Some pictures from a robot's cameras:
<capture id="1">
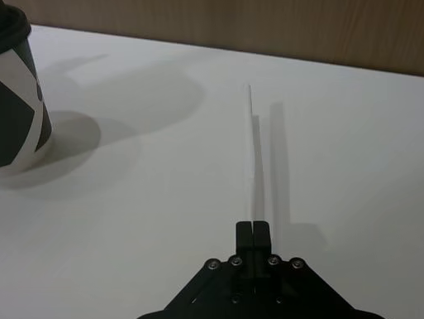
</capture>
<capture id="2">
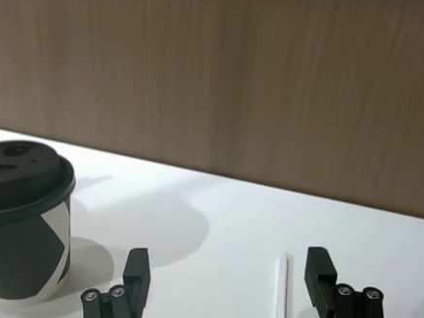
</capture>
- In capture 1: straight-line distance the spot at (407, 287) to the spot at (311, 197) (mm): 75
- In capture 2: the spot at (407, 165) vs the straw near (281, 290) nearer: straw near (281, 290)
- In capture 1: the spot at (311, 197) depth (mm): 217
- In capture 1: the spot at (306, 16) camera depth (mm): 338
